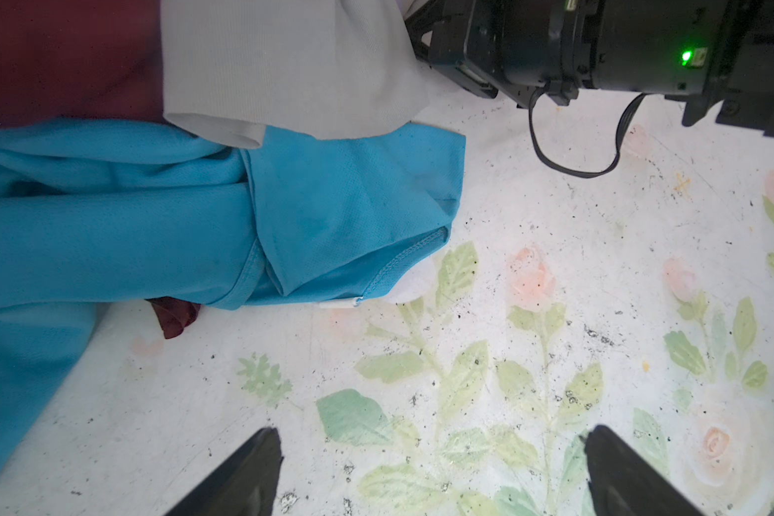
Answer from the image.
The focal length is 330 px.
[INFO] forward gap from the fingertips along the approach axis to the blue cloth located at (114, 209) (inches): 2.9
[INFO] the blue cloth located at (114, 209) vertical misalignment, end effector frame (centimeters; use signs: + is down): -4.2
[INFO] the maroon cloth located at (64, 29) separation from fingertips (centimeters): 16.7
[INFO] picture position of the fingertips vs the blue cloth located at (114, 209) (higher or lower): lower
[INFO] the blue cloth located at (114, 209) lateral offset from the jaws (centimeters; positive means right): -13.1
